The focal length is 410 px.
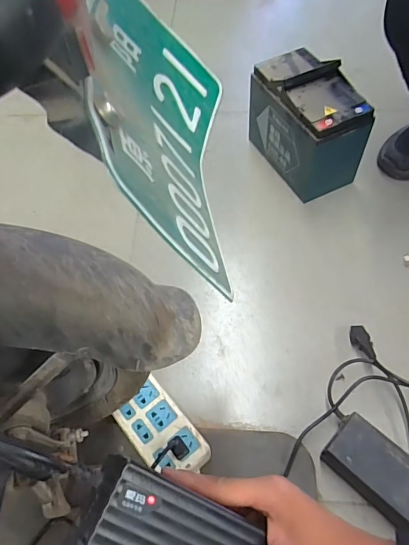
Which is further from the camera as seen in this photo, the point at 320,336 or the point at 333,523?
the point at 320,336

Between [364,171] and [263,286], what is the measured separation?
354 millimetres

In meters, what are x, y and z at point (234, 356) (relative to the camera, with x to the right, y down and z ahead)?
(0.049, 0.136, 0.668)

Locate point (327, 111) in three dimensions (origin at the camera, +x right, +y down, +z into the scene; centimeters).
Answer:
(21.3, -27.9, 71.0)

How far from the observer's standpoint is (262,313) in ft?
2.316

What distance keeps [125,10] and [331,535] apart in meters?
0.374

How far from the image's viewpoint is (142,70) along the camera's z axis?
10.44 inches

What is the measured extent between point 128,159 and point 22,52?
60mm

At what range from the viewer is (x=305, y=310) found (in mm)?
713

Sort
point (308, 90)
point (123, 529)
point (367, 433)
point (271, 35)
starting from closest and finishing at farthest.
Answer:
point (123, 529) < point (367, 433) < point (308, 90) < point (271, 35)

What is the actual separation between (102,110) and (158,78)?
11.3 centimetres

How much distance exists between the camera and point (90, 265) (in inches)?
12.77

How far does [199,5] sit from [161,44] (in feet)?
3.982

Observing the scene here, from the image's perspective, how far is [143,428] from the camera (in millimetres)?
569

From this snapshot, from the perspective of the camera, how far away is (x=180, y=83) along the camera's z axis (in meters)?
0.294

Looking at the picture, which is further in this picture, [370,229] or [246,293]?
[370,229]

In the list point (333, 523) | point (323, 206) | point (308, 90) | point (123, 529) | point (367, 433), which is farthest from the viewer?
point (323, 206)

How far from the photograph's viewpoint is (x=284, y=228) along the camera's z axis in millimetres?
808

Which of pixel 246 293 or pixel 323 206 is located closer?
pixel 246 293

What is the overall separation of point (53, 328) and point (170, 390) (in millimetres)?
378

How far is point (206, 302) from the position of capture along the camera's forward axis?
71.5 centimetres

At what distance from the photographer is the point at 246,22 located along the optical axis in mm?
1283

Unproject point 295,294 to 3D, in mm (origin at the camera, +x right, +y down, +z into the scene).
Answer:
(163, 40, 733)
